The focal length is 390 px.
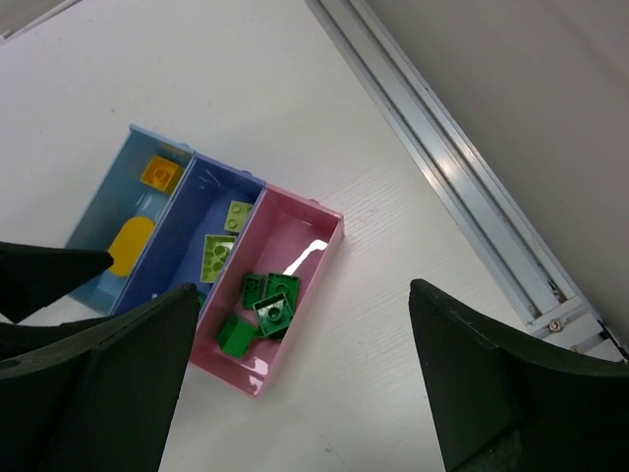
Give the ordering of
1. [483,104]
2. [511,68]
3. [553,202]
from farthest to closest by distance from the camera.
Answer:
[483,104] → [553,202] → [511,68]

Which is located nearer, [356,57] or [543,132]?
[543,132]

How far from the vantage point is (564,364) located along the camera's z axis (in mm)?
68

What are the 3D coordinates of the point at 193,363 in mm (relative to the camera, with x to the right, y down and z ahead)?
(-101, 102, 318)

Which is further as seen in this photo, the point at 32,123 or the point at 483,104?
the point at 32,123

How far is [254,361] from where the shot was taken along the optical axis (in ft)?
1.246

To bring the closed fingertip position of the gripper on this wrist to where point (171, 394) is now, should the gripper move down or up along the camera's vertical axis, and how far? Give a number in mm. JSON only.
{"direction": "down", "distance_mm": 30}

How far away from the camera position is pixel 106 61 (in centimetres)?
47.5

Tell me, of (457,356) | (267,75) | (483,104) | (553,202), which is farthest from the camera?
(267,75)

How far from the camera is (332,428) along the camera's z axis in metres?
0.366

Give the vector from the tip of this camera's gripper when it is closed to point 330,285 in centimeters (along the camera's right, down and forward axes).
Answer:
(2.0, 2.8, 24.3)

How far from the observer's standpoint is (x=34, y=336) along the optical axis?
18.4cm

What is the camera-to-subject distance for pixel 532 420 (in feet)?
0.210

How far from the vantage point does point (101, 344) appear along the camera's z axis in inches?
3.44

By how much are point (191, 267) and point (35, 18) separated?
1.360ft

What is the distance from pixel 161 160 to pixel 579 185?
1.322ft

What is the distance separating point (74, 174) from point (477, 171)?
456 millimetres

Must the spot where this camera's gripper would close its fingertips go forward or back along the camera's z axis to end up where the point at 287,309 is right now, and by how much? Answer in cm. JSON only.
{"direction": "forward", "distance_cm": 21.2}

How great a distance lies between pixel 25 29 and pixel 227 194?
1.223ft

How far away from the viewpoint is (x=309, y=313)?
1.276 feet

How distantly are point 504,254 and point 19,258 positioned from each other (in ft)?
1.371

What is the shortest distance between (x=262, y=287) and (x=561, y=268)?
0.305m

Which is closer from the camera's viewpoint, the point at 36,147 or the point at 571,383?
the point at 571,383

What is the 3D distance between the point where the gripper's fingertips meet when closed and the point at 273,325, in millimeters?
218

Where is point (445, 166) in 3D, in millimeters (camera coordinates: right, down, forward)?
(141, -79, 424)

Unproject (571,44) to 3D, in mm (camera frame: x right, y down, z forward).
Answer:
(181, -138, 272)

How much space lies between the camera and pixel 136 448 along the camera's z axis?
0.099 metres
